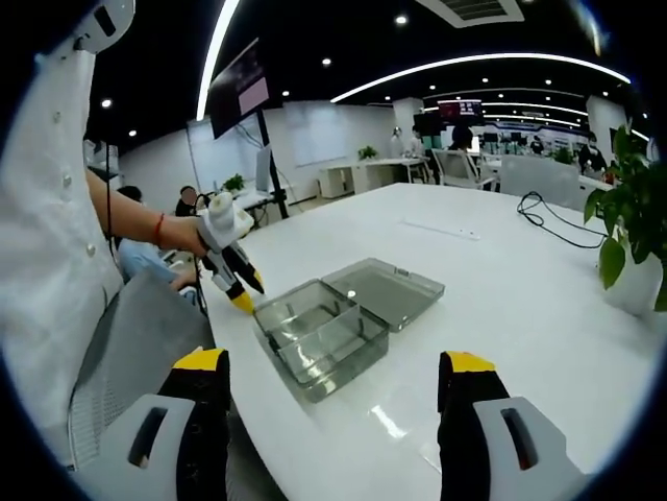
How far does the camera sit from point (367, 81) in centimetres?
391.6

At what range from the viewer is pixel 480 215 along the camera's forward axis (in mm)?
587

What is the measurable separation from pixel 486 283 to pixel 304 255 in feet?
1.37

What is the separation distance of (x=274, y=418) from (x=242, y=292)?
0.21 m

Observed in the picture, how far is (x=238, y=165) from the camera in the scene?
14.320ft

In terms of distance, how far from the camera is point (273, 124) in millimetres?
4415

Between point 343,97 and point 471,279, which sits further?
point 343,97

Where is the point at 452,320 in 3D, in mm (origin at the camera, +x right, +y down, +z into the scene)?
(162, 89, 261)

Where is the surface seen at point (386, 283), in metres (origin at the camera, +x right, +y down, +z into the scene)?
(0.082, 0.044, 0.339)

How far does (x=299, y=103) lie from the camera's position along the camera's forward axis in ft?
14.88

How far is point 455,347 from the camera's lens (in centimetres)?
22.2

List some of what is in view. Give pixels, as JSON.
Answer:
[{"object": "box", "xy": [318, 329]}]

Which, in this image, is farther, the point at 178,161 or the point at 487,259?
the point at 178,161

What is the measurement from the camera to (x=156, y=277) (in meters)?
0.30

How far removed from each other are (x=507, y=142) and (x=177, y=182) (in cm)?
844.2

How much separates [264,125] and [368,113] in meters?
5.90

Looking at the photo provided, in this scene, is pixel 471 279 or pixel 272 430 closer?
pixel 272 430

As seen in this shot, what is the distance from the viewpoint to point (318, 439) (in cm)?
15.5
